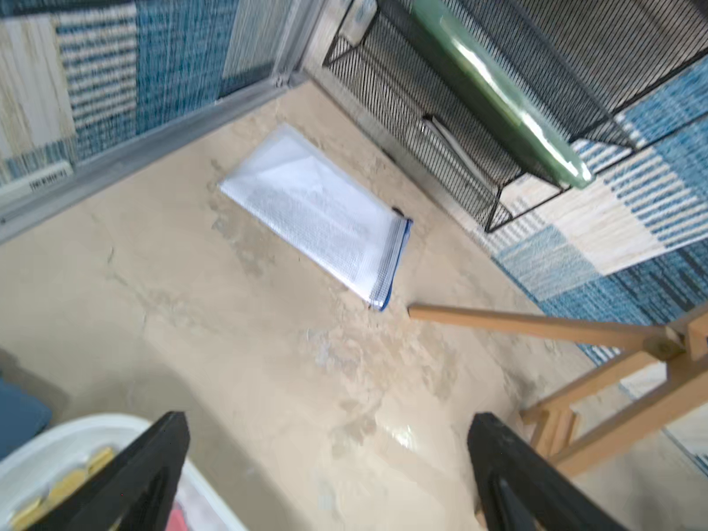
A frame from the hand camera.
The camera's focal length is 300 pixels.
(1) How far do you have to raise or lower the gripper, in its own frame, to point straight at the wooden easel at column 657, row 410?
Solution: down 91 mm
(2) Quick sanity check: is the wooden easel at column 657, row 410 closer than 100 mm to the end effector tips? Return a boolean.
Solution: false
